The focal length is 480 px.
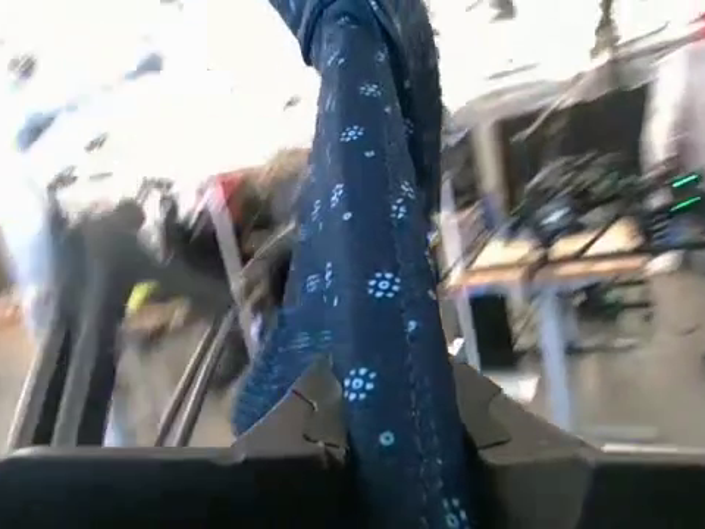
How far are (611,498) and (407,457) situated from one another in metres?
0.03

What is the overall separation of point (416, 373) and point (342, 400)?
12 mm

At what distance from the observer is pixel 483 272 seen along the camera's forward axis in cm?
228.3

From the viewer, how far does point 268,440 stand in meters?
0.06

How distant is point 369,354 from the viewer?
0.08 meters

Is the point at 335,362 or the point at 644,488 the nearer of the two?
the point at 644,488

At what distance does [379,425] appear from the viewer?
6.9 cm

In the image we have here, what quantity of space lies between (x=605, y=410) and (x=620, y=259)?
0.91 metres

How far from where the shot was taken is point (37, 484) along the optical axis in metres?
0.03

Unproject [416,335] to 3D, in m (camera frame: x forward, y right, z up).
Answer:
(0.080, 0.011, -0.012)

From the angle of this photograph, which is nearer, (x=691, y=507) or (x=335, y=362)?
(x=691, y=507)

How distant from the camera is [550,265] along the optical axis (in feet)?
6.89

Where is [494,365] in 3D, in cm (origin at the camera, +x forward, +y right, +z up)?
(304.3, 89.0, -63.6)

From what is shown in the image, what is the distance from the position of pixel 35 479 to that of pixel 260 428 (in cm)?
3.1

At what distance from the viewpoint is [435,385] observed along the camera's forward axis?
0.07 metres

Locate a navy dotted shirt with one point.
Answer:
(367,279)

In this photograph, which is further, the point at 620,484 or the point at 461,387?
the point at 461,387

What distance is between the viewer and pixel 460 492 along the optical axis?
0.06 meters
